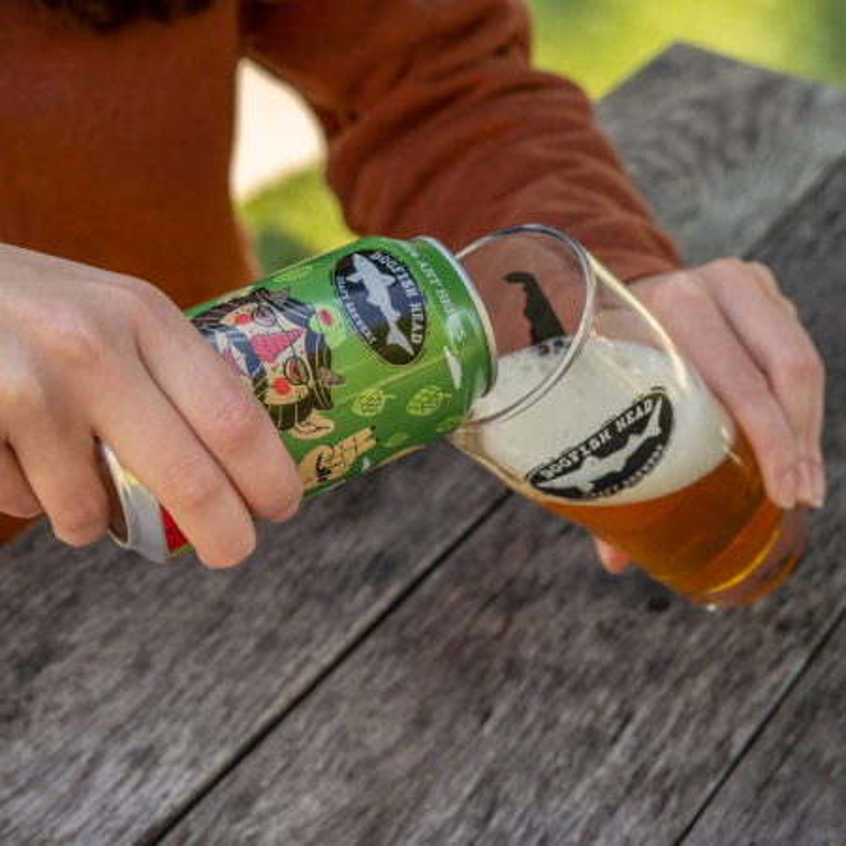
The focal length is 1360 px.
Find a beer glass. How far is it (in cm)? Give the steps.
Location: (617, 425)
Edges: (470, 249), (760, 595)
Size in pixels = sqrt((760 - 470)^2 + (595 - 249)^2) = 451 px
Actual size ≈ 13.6 cm
Distance from the camera = focal length * actual size / size in pixels = 1360 * 13.6 / 451 = 41.0 cm
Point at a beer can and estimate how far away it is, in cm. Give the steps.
Location: (337, 369)
Edges: (111, 508), (472, 286)
Size in pixels = sqrt((472 - 111)^2 + (508 - 286)^2) = 424 px
Actual size ≈ 11.6 cm
Distance from the camera = focal length * actual size / size in pixels = 1360 * 11.6 / 424 = 37.2 cm
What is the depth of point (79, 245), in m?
0.56
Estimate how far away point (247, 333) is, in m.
0.36
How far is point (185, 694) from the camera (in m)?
0.44
